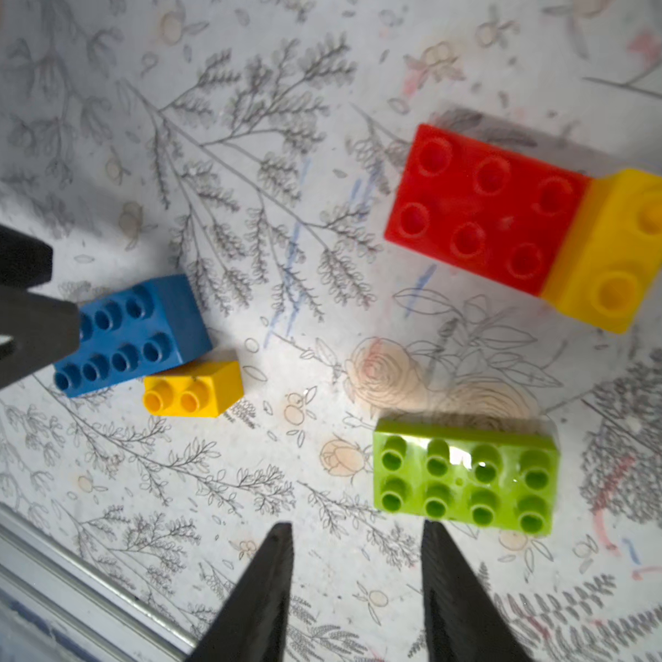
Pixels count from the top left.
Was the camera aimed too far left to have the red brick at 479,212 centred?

Yes

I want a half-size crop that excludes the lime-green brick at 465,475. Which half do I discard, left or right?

Right

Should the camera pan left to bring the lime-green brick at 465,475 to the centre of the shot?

No

